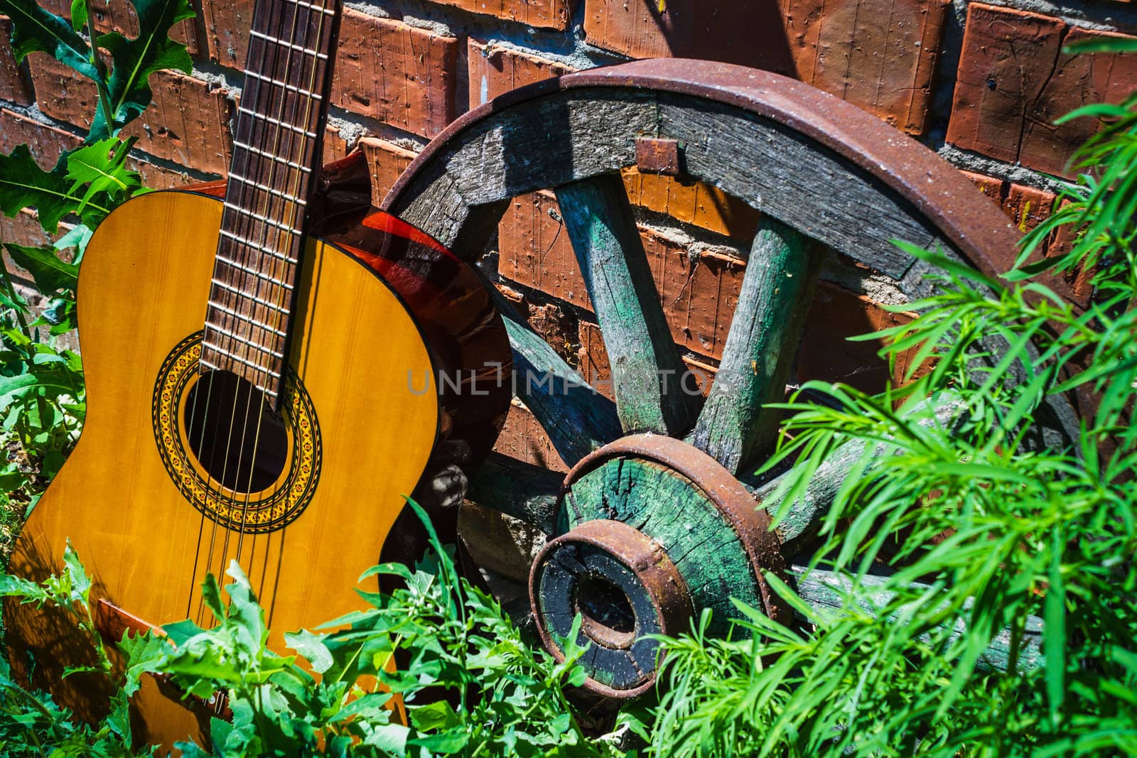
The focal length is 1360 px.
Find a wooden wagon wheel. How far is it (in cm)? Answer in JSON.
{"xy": [661, 432], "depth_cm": 102.2}
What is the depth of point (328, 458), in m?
1.007
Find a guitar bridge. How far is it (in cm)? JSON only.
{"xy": [139, 625], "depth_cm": 110.2}
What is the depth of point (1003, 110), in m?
0.926
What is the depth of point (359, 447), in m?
0.993
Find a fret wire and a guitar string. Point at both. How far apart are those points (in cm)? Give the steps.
Fret wire: at (264, 222), depth ≈ 99.5 cm
Guitar string: at (227, 303), depth ≈ 102.3 cm
Gap across the image ≈ 6.8 cm
Depth gap = 102.3 − 99.5 = 2.8 cm
Distance = √(gap across the image² + depth gap²) = √(6.8² + 2.8²) = 7.4 cm
